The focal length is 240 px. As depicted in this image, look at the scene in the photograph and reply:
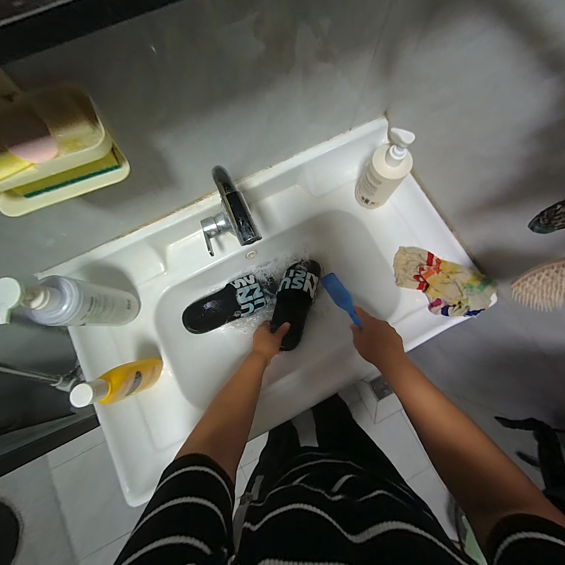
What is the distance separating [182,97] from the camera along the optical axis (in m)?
0.33

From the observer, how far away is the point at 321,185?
0.59 meters

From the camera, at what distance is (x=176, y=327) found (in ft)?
1.89

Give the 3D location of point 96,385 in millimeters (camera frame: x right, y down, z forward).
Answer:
(-268, 147, 350)

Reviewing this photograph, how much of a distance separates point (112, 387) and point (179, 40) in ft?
1.57

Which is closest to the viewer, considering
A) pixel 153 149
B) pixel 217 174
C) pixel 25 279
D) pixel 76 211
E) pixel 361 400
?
pixel 217 174

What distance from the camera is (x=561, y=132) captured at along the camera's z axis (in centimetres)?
31.9

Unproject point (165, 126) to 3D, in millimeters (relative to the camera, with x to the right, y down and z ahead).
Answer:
(-167, -222, 347)

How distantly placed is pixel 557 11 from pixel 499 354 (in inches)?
24.63

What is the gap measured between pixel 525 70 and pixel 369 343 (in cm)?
43.9

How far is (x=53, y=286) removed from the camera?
1.244 ft

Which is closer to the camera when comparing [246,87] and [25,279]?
[246,87]

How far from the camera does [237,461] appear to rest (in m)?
0.37

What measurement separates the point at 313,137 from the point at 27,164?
48.1 cm

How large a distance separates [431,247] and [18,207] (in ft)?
2.25

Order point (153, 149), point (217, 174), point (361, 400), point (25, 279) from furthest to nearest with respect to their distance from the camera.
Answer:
point (361, 400) > point (25, 279) > point (153, 149) > point (217, 174)

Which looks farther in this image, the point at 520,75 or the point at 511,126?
the point at 511,126

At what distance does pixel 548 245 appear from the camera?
392 mm

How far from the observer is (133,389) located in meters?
0.44

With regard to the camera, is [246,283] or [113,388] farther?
[246,283]

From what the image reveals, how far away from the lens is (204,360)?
577 mm

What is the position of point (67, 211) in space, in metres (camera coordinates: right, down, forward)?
(-0.351, -0.115, 0.396)

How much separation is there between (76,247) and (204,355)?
343 mm
